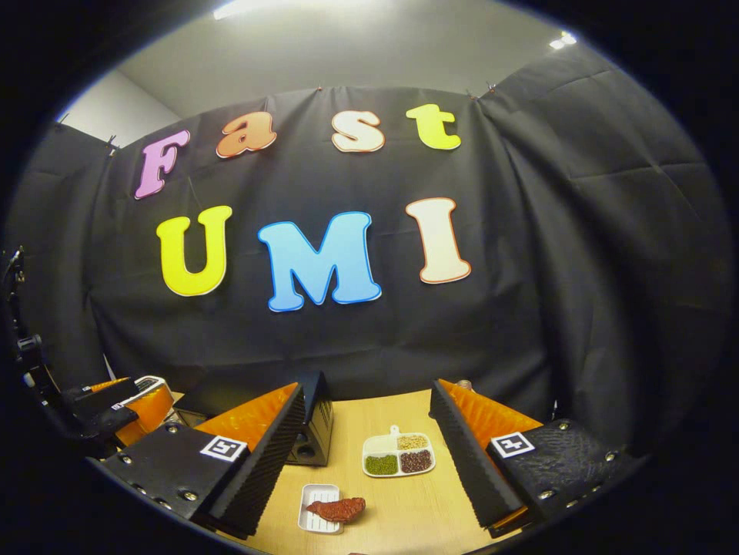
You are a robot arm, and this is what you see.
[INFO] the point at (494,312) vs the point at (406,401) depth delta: 0.122 m.
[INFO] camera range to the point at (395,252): 0.750 m.
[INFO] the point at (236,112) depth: 0.653 m.
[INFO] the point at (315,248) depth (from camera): 0.719 m.
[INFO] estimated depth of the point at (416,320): 0.734 m.
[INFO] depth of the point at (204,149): 0.640 m.
